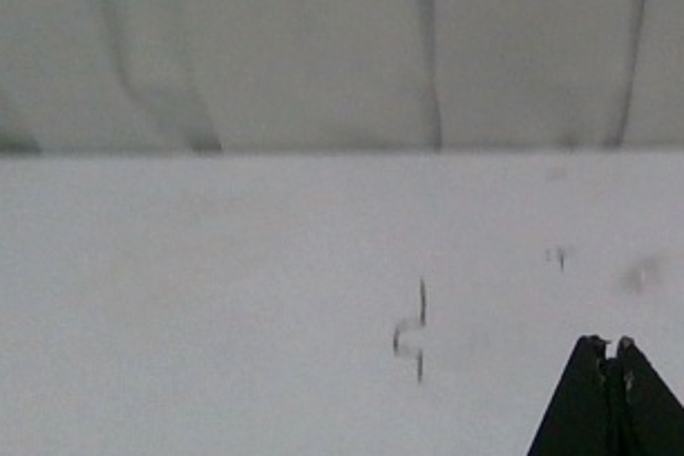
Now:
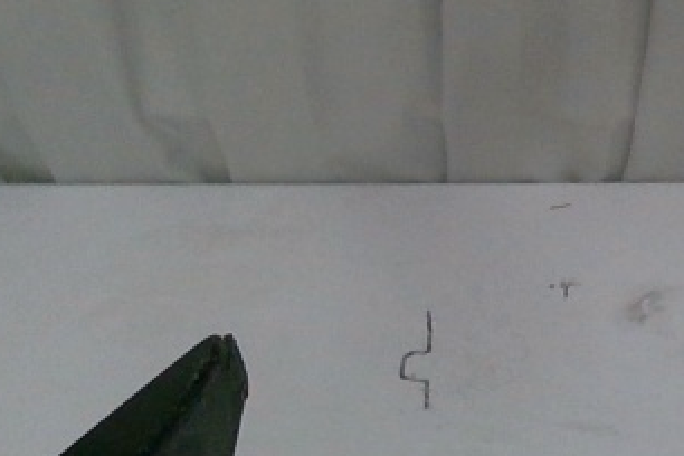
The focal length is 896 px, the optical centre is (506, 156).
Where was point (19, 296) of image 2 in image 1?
[5, 269]
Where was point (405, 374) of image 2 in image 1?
[398, 348]
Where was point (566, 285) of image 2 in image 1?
[563, 253]
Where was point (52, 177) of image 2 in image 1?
[37, 145]
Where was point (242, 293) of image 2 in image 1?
[232, 265]
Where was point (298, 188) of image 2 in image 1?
[289, 157]
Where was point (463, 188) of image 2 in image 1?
[458, 156]
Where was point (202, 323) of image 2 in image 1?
[190, 296]
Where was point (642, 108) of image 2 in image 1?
[640, 73]
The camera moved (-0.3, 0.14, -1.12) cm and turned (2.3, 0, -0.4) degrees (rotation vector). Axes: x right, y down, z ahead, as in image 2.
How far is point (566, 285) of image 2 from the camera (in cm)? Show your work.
Match in image 1: (563, 253)
Lens distortion: small
Corrected for the turn = (563, 253) rotated by (-2.3, 0, 0.4) degrees = (562, 290)
Disparity in y = 290 - 285 = 5 px, too small to triangulate
Depth ≈ 51.0 cm
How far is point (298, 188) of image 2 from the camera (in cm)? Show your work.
Match in image 1: (289, 157)
Lens distortion: small
Corrected for the turn = (289, 157) rotated by (-2.3, 0, 0.4) degrees = (289, 191)
Disparity in x = 289 - 298 = -9 px, too small to triangulate
Depth ≈ 59.0 cm
